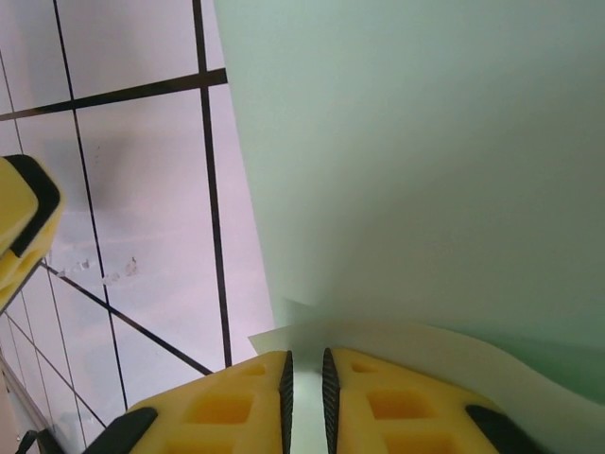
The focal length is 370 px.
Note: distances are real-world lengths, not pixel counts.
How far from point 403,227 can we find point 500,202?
0.059ft

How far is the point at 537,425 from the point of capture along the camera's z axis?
0.06 meters

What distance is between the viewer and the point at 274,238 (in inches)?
3.87

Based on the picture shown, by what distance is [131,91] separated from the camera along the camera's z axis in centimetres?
13.1

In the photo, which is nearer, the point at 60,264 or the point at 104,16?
the point at 104,16

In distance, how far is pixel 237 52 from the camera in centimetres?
9.3

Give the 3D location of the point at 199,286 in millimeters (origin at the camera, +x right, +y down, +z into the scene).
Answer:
(-35, 19, 128)

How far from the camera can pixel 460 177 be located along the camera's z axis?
64mm

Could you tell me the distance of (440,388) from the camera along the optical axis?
0.225 feet

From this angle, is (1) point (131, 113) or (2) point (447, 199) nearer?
(2) point (447, 199)

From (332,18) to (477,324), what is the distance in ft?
0.21

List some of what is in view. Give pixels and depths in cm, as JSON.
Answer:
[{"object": "paper sheet", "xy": [425, 161], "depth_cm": 6.8}]

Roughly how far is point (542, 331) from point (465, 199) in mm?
25

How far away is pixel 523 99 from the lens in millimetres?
56

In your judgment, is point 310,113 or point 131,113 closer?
point 310,113

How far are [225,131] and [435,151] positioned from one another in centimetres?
5.9

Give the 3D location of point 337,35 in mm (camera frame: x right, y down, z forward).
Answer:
(7, -39, 74)

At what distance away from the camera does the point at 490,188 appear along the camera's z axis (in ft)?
0.20
